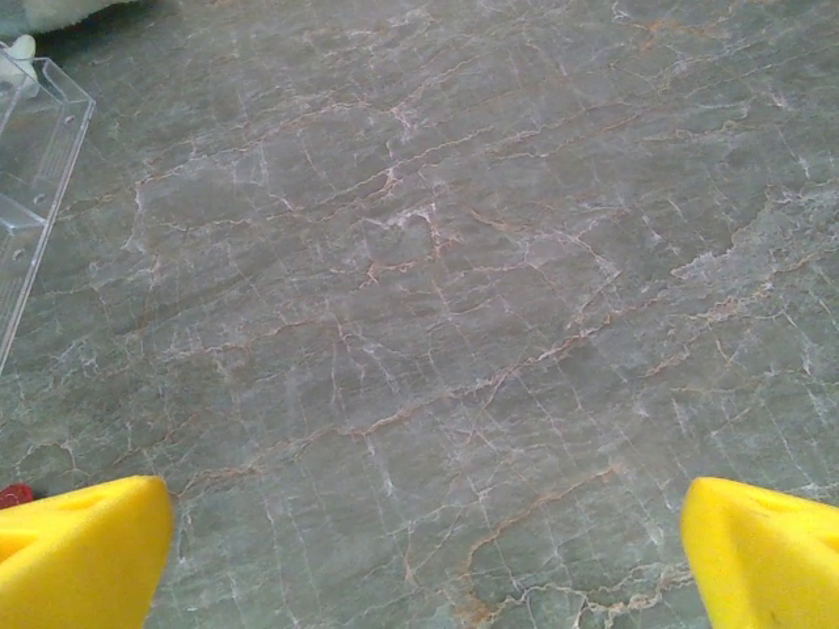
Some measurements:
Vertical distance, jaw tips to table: 94mm
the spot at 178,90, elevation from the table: 0mm
